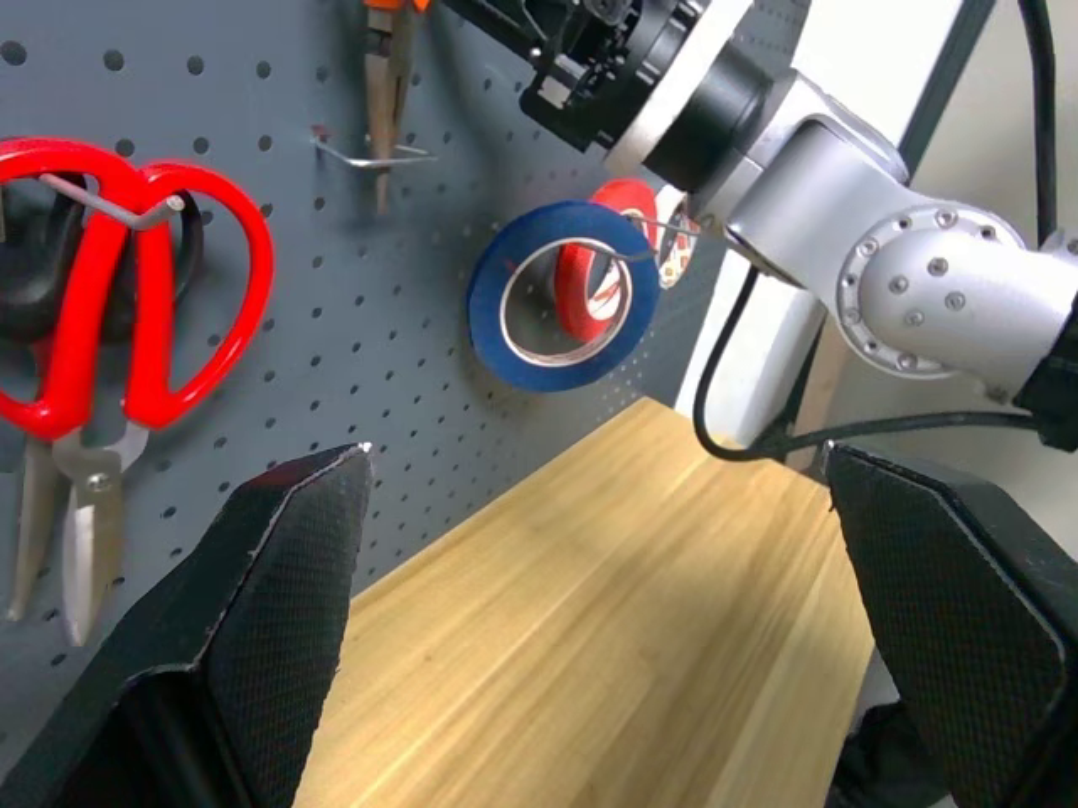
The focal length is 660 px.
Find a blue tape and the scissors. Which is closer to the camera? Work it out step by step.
Blue tape: at (563, 219), depth ~ 35.5 cm
Scissors: at (98, 295), depth ~ 18.5 cm
Compare the depths: 18.5 < 35.5
Closer: scissors
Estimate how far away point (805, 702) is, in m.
0.384
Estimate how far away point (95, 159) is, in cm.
16.9
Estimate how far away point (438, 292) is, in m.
0.354
